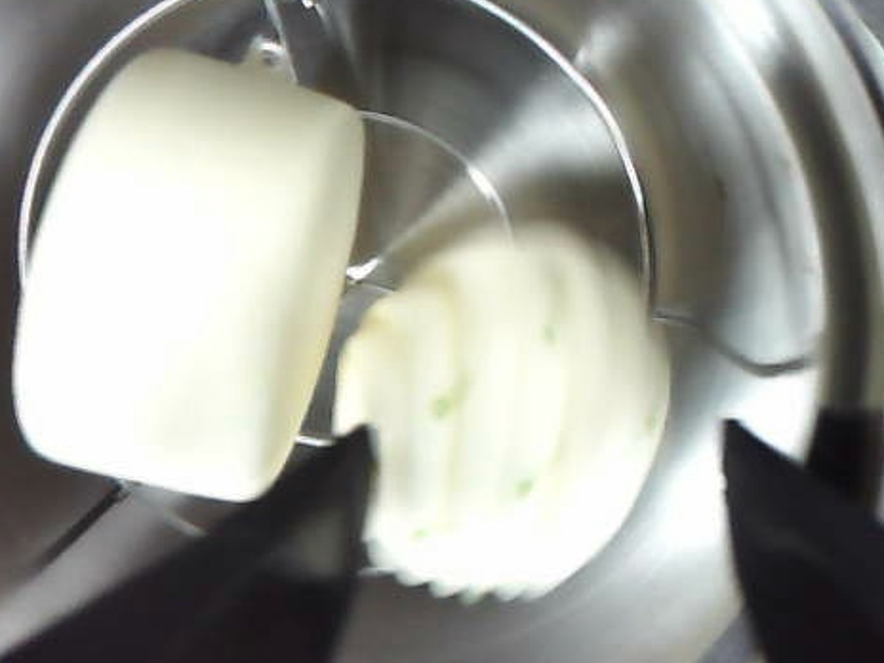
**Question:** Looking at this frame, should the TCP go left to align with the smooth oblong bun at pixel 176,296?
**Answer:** Yes.

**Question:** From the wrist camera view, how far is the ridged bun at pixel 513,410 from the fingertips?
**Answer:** 0.8 centimeters.

